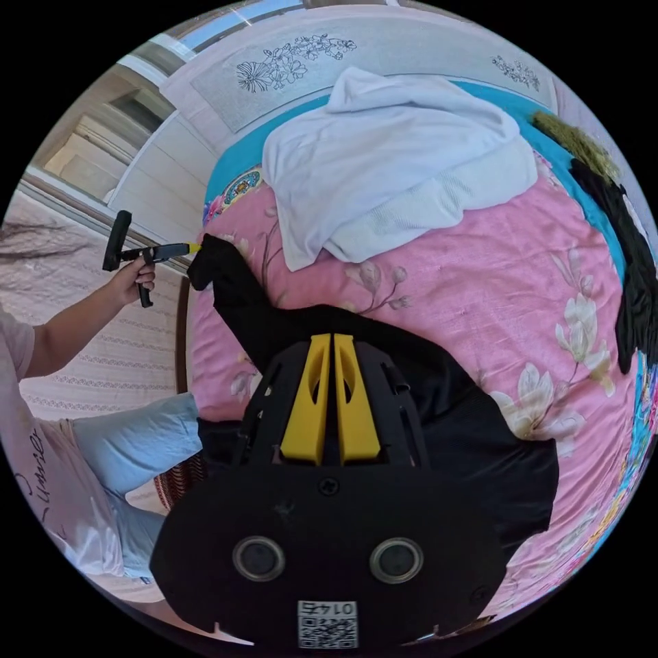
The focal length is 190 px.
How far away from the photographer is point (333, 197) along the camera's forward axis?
14.3cm

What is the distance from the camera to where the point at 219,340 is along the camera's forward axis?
26.5cm

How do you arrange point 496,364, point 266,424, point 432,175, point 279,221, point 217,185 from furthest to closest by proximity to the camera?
point 217,185
point 279,221
point 496,364
point 432,175
point 266,424

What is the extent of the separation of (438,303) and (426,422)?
113mm

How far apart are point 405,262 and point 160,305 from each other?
152.4 centimetres

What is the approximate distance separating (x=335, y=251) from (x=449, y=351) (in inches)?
6.06

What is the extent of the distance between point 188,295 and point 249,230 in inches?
55.09

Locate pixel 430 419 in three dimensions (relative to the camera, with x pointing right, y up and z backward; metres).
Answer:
(0.090, -0.076, -0.151)

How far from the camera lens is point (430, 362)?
0.154 metres

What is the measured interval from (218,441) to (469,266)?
0.390 meters

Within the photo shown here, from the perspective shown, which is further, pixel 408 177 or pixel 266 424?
pixel 408 177

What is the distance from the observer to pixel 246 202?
305 mm

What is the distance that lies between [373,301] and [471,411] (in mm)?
144

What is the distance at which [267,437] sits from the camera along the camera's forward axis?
0.201 feet

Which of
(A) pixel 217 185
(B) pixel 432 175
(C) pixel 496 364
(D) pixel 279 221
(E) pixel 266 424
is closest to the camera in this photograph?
(E) pixel 266 424

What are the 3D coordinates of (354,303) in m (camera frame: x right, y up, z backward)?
(0.024, 0.033, -0.199)

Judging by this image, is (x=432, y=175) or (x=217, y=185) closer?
(x=432, y=175)

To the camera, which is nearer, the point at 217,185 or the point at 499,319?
the point at 499,319

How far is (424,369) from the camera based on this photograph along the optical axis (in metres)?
0.153

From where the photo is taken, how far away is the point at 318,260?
221 mm

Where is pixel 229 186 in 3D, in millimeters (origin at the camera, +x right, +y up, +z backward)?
(-280, 409, -389)

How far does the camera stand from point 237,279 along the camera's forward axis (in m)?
0.238

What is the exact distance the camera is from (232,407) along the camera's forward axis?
0.243 meters
